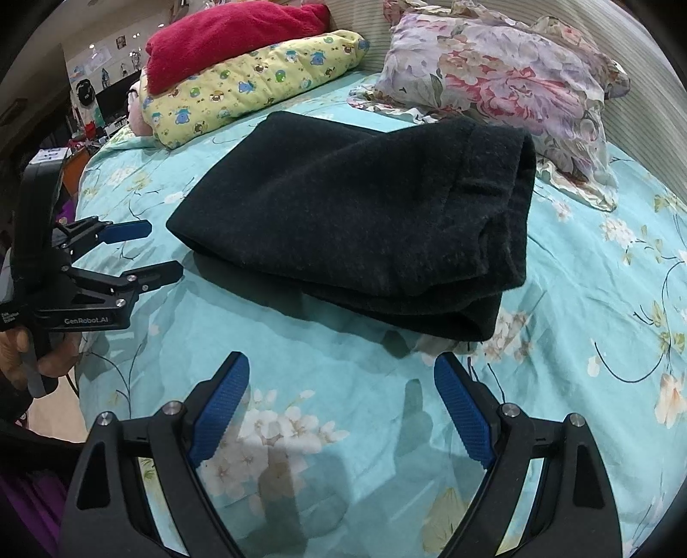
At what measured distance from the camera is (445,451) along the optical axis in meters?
0.11

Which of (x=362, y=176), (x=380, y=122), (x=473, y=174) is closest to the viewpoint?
(x=473, y=174)

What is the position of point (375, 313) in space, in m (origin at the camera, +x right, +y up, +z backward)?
(0.021, -0.018, -0.159)

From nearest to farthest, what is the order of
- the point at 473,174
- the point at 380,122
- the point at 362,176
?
the point at 473,174, the point at 362,176, the point at 380,122

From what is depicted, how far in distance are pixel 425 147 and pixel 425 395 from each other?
135 millimetres

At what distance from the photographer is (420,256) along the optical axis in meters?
0.11

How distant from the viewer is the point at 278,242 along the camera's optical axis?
0.15m

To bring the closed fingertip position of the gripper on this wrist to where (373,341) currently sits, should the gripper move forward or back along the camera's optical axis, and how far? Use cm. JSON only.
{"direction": "forward", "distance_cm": 2.7}

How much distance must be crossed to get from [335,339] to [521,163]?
0.16 meters

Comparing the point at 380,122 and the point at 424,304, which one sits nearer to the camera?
the point at 424,304

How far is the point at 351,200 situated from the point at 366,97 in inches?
15.50

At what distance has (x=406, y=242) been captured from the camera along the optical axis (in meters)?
0.12

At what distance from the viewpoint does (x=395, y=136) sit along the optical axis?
0.13 m

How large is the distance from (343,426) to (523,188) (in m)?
0.18

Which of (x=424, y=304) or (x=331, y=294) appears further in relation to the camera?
(x=331, y=294)

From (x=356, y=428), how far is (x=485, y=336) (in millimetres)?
87

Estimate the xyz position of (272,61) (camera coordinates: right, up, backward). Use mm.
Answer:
(-144, 461, -392)

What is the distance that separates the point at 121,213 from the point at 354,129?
340 millimetres

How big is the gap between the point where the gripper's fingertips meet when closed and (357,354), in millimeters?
25

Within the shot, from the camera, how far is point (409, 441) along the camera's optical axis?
0.394ft

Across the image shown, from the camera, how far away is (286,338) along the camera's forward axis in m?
0.16

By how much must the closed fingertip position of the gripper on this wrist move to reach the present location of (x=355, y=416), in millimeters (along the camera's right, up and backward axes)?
(6, -36, -2)

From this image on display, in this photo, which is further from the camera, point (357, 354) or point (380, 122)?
point (380, 122)

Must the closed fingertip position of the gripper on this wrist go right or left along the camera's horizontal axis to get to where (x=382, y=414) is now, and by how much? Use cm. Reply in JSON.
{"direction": "right", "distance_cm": 2.1}

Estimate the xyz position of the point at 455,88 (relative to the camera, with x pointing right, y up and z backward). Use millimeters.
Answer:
(163, 278, -274)

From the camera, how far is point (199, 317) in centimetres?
16.8

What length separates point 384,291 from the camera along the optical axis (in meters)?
0.13
